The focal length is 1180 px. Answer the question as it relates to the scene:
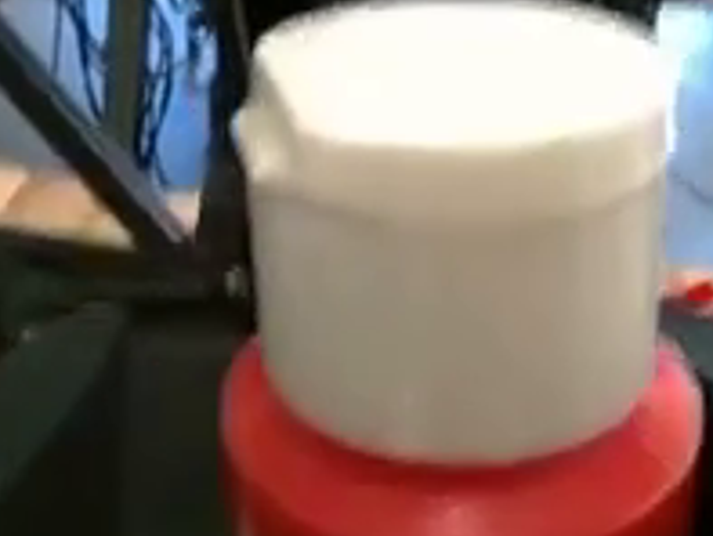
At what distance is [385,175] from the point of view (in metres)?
0.063

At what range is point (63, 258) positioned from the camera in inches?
26.21

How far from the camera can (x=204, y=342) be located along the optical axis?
0.451 ft

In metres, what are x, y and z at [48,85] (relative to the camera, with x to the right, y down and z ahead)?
(-0.154, -0.091, 0.573)

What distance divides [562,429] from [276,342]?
0.018m

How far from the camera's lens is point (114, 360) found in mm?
97

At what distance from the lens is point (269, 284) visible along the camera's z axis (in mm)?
72

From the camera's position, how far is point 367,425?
0.072 metres

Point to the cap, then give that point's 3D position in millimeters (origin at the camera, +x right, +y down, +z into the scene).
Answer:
(446, 226), at (5, -2, 63)

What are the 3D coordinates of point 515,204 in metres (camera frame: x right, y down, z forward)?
(0.008, -0.003, 0.063)

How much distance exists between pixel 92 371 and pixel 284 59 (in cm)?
3.1

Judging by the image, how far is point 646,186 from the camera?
6.7 centimetres

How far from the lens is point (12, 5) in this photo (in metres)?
1.766
